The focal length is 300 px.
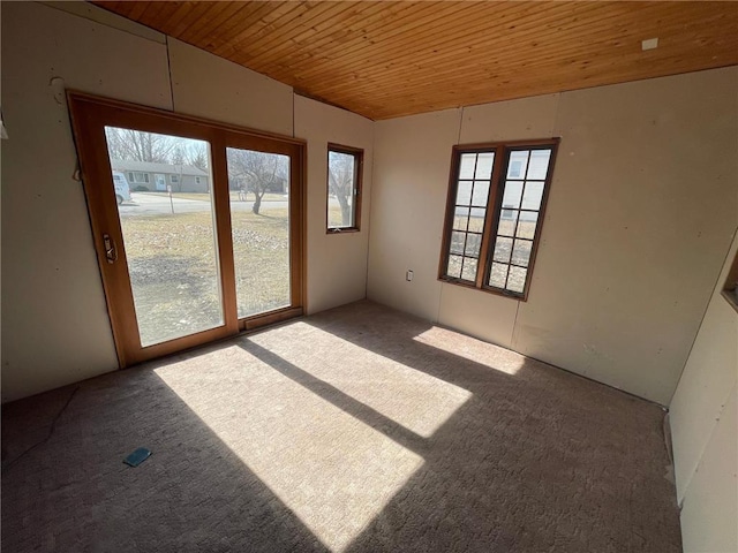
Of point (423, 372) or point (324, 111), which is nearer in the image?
point (423, 372)

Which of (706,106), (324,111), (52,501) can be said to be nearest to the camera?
(52,501)

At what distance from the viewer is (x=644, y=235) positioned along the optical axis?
95.4 inches

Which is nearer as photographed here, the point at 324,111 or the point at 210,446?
the point at 210,446

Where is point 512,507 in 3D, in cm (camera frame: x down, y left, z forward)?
(122, -76, 158)

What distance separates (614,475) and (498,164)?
268 centimetres

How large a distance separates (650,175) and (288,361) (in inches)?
134

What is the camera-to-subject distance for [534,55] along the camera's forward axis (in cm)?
210

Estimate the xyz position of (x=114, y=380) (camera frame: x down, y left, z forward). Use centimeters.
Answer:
(83, 202, 238)

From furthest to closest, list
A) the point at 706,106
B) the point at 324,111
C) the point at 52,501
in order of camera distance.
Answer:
the point at 324,111
the point at 706,106
the point at 52,501

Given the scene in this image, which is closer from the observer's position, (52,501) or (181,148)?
(52,501)

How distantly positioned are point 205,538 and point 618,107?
3905 mm

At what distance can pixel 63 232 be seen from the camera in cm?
212

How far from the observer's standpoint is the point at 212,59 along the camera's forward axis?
2.54m

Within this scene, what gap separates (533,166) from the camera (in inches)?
116

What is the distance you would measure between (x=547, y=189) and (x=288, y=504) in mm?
3156

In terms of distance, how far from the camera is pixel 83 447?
179cm

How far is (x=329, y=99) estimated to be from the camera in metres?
3.44

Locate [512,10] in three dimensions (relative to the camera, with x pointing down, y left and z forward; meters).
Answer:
(-1.48, -0.80, 1.66)

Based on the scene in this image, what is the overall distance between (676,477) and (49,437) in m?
3.82

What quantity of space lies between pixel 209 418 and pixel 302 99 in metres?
3.16

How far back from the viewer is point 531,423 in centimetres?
220

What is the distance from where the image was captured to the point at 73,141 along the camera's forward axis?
6.72 feet
